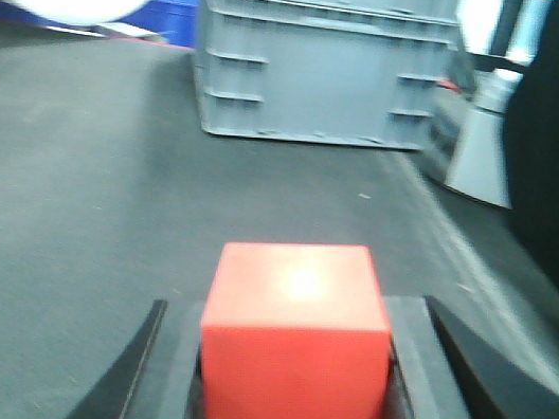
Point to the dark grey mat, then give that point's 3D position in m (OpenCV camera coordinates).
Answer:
[75, 187], at (-0.256, -0.028, 0.666)

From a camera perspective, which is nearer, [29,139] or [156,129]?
[29,139]

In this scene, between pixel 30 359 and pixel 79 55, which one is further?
pixel 79 55

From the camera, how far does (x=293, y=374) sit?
0.09 meters

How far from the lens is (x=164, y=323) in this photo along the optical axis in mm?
101

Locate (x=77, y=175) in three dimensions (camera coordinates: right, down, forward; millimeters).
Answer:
(-266, -46, 697)

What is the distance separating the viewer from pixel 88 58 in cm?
116.0

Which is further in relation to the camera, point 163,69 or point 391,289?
point 163,69

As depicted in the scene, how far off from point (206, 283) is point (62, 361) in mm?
157

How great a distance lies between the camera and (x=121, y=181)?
70.1 cm

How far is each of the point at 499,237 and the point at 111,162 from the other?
1.791 ft

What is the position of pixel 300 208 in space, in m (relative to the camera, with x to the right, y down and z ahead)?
(0.028, -0.001, 0.711)

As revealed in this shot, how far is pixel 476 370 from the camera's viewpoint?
0.08 metres

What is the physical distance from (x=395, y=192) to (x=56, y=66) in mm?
747

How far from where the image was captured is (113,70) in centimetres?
111.7

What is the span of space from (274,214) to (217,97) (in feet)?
0.92

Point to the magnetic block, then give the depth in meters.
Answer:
(293,357), 0.092 meters

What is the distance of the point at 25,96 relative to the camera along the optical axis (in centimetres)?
91.3

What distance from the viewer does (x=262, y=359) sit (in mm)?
92

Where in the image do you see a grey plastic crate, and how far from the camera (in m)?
(321,59), 0.865 m
